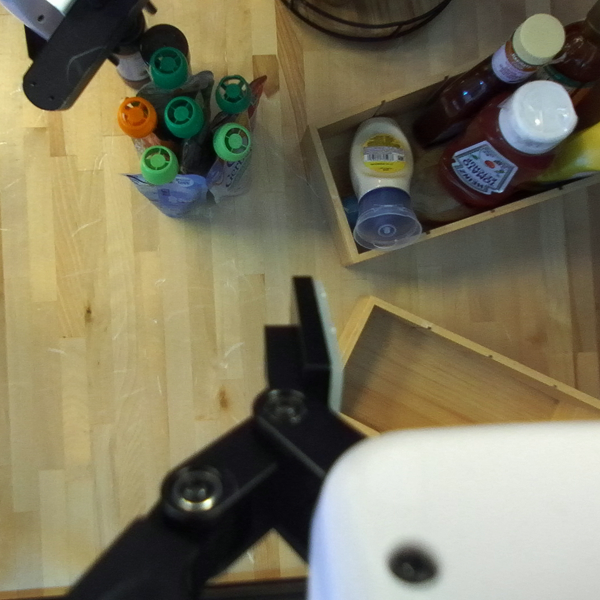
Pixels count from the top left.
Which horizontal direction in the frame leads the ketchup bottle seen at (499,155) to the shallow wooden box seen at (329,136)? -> left
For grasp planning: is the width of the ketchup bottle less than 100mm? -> yes
